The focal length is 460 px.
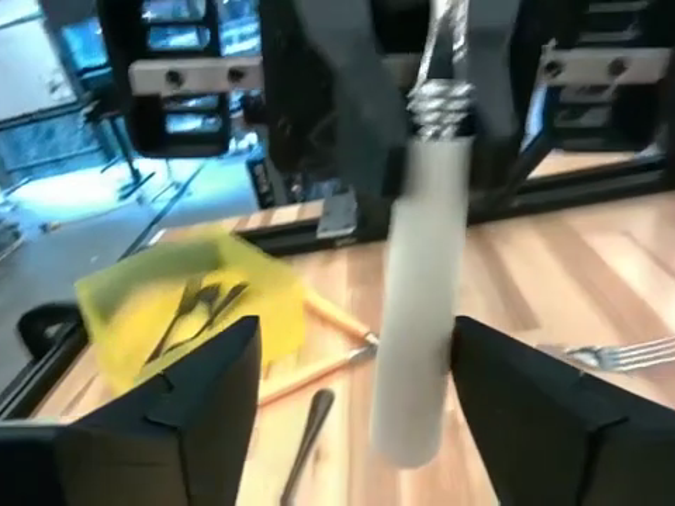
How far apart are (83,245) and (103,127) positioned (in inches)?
67.66

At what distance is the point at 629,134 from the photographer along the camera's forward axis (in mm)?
163

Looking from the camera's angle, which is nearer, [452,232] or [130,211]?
[452,232]

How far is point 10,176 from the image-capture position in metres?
4.516

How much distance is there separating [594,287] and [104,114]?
4290mm

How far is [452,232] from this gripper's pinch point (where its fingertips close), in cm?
3.6

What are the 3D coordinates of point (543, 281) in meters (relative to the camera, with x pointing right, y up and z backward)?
(0.200, -0.028, -0.455)

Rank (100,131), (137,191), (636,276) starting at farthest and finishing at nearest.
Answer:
(100,131) > (137,191) > (636,276)

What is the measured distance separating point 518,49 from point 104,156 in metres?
5.087

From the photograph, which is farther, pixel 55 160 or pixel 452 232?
pixel 55 160

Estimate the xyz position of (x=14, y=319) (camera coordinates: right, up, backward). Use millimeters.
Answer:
(-1820, -375, -2444)

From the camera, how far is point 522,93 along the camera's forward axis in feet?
0.427

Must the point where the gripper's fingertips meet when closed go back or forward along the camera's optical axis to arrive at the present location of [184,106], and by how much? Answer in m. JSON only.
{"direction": "forward", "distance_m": 0.049}

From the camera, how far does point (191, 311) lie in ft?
1.759

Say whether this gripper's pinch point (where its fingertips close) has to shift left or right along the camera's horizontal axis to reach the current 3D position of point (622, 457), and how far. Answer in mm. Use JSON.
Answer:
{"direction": "right", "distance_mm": 30}

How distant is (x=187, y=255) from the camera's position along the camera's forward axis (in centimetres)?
60.6

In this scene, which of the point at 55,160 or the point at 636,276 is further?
the point at 55,160

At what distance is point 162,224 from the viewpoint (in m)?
3.243

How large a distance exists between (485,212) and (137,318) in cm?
45.2

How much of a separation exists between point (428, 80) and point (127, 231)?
3573mm

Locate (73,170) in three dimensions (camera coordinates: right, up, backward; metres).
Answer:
(-2.726, 0.851, -4.538)

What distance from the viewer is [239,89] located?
144mm

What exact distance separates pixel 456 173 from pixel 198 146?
0.109 metres

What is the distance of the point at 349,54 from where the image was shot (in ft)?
0.337

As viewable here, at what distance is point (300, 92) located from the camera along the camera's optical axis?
0.435 ft

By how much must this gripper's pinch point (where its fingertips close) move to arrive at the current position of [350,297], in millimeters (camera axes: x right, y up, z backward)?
(9, -28, -388)

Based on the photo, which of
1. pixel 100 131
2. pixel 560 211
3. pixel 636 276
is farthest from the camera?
pixel 100 131
